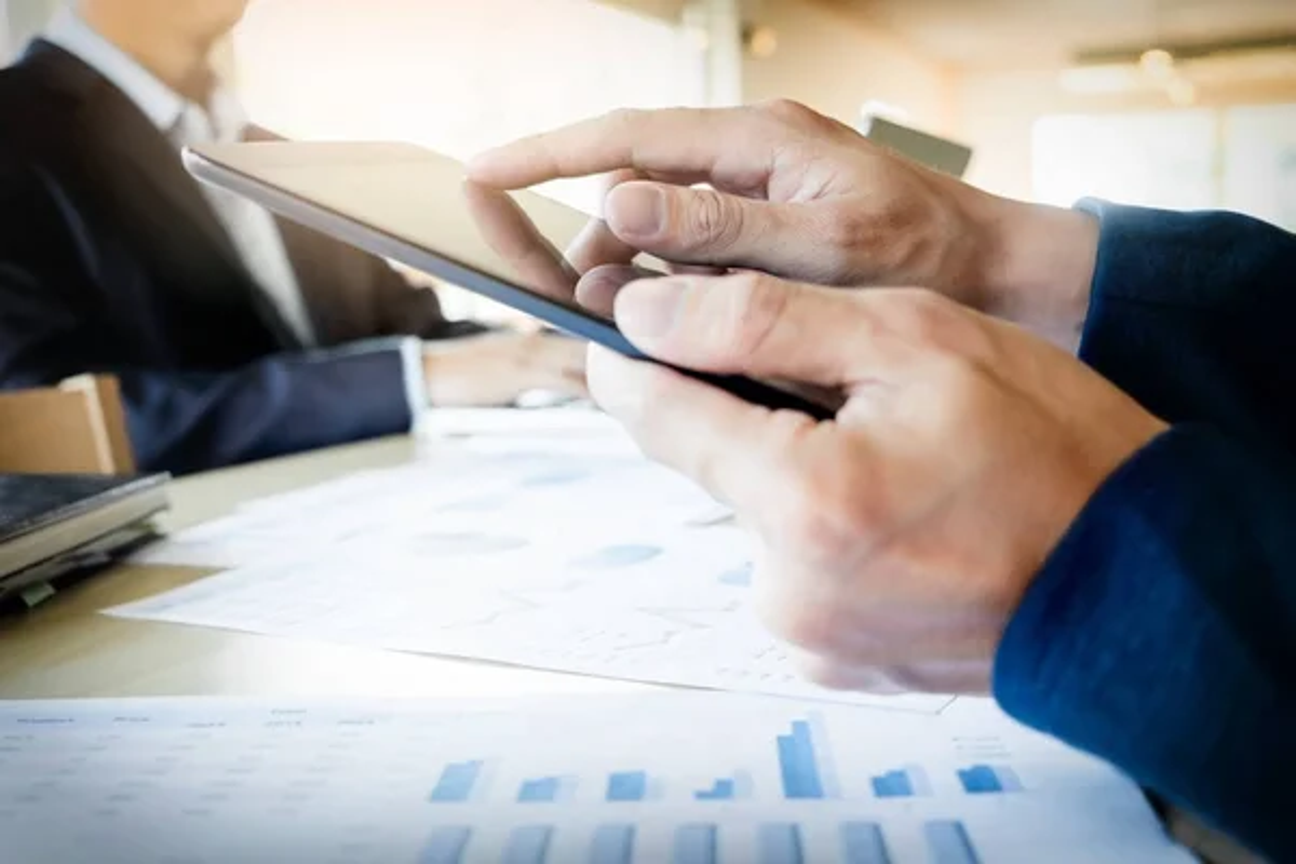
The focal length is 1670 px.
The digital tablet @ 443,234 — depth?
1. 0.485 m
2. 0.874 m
1.

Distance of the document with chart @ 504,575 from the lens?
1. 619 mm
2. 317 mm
1.

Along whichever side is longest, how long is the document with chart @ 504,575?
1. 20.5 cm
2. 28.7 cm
2.

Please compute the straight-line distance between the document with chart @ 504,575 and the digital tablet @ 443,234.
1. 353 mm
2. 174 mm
2.

